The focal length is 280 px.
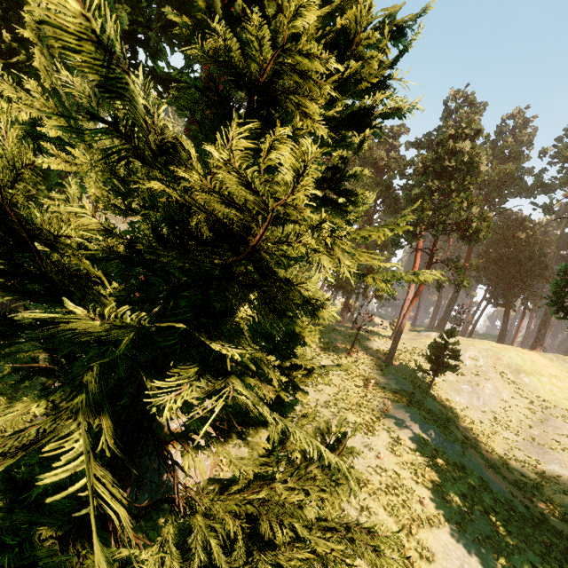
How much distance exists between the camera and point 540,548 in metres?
12.5

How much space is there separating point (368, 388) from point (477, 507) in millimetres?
8071

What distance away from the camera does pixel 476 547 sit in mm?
11492

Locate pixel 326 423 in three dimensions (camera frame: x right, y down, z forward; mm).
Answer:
(982, 3255, 6613)

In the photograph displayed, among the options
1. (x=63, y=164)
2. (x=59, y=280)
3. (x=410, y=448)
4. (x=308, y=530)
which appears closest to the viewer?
(x=59, y=280)

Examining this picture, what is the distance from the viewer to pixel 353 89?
3.53 m

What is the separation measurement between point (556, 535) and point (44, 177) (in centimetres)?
2885

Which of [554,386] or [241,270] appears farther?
[554,386]

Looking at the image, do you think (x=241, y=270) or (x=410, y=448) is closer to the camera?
(x=241, y=270)

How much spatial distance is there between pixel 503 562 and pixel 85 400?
16.8m

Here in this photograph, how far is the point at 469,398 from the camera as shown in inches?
1077

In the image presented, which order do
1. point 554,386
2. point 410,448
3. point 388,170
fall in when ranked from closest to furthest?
point 410,448, point 554,386, point 388,170

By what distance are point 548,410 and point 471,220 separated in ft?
64.8

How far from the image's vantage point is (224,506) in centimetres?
464

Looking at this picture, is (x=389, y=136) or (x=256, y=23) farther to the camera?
(x=389, y=136)

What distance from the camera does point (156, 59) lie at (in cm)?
1738

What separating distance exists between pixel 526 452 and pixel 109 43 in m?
32.1

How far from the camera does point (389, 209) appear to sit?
4512 cm

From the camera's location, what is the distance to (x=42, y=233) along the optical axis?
4.51ft

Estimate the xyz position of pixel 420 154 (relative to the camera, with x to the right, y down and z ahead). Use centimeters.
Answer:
(1673, -1586, 3488)

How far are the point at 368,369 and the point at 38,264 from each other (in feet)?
80.4

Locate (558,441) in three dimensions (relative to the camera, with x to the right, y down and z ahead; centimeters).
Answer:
(2199, 1261, 2273)

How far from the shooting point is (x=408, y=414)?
17406 millimetres
